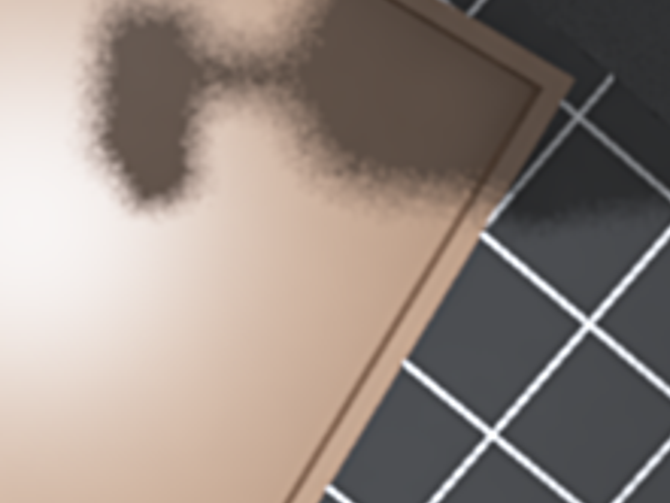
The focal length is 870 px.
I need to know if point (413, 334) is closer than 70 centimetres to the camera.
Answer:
yes
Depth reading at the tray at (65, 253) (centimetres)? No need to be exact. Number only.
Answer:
30
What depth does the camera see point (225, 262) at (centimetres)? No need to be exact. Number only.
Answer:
31
